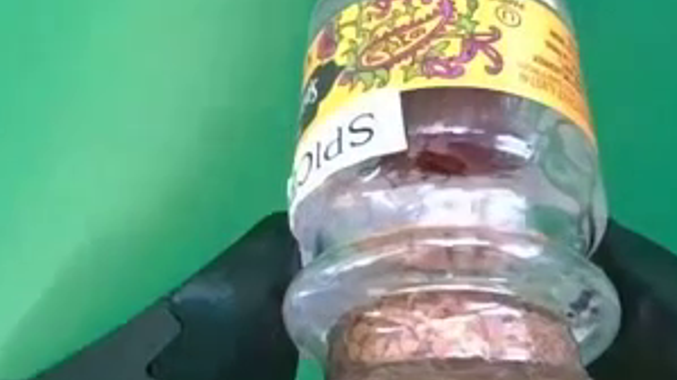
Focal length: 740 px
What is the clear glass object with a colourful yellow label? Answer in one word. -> Jar
Can you measure the spot at pixel x=216, y=145 to the stopper at pixel x=453, y=363? [centimeters] -> approximately 16.0 cm
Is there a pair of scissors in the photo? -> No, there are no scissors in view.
What is the distance between the camera and the stopper at pixel x=453, y=363? [centimeters] -> approximately 7.3 cm
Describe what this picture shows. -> An upside-down glass jar with a cork in its mouth and a yellow patterned label sits between dark gripper fingers against a green background.
does the spot at pixel x=492, y=1 sit closer to the lens than the spot at pixel x=266, y=204 does -> yes
